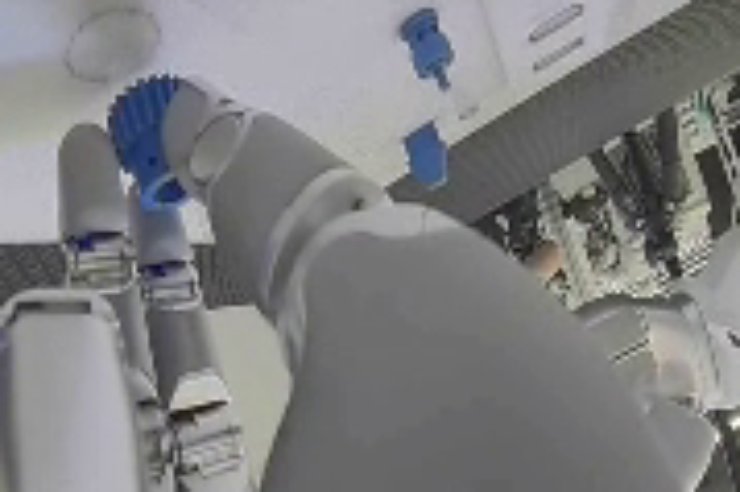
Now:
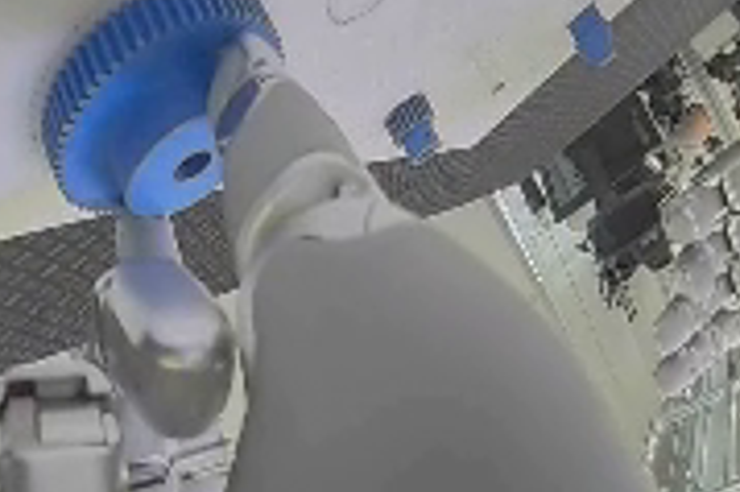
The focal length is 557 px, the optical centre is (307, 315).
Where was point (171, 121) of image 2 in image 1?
out of view
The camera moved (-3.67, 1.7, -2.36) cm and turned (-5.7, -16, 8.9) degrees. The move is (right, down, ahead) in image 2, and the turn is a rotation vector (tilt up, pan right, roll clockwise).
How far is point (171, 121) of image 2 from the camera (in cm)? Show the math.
In image 1: out of view, so can't triangulate
Depth ≈ 11.4 cm
